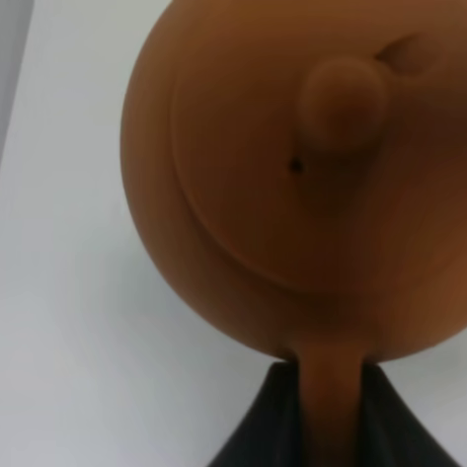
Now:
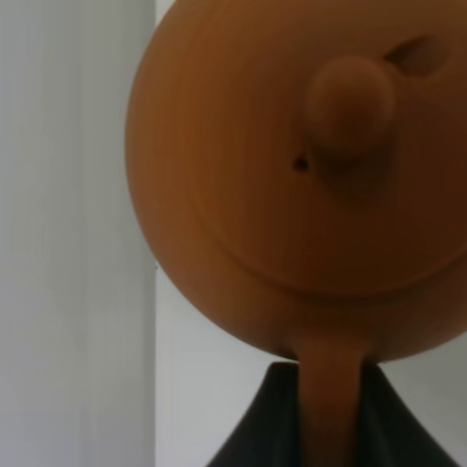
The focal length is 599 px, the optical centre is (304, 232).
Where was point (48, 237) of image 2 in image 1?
out of view
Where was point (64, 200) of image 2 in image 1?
out of view
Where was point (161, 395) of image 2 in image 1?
out of view
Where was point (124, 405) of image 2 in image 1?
out of view
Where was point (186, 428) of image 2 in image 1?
[7, 365]
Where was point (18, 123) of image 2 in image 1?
out of view
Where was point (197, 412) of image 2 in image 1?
[22, 350]
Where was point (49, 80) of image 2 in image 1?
out of view
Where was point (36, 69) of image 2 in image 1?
out of view
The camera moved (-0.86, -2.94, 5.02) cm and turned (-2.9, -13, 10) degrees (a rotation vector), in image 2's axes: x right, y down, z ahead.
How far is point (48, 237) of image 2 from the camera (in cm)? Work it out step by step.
Same point in image 1: out of view, so can't triangulate
Depth by eye ≈ 34.2 cm
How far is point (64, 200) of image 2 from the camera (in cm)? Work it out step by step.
Same point in image 1: out of view, so can't triangulate
Depth by eye ≈ 34.7 cm
